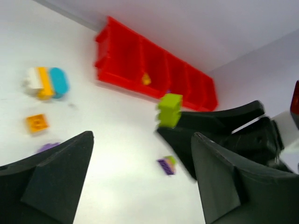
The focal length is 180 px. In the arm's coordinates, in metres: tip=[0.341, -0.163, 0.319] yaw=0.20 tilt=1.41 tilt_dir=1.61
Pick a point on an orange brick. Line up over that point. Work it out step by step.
Orange brick: at (37, 122)
Going straight down, the gripper lands at: (35, 174)
Gap right in the picture ≈ -0.026 m
Gap up in the picture ≈ 0.094 m
Picture right, in the arm's axes = (cos(yaw), sin(yaw)) = (cos(0.20), sin(0.20)) = (0.980, 0.199)
Picture up, in the arm's axes = (-sin(yaw), cos(yaw)) = (-0.199, 0.980)
Move = gap right × picture right + gap up × picture up = -0.026 × (0.980, 0.199) + 0.094 × (-0.199, 0.980) = (-0.044, 0.087) m
New position = tip + move = (0.341, -0.163) + (-0.044, 0.087) = (0.297, -0.076) m
Distance to move = √((-0.044)² + 0.087²) = 0.097 m
Already lined up (within 0.02 m)? 0.097 ≥ 0.02, so no
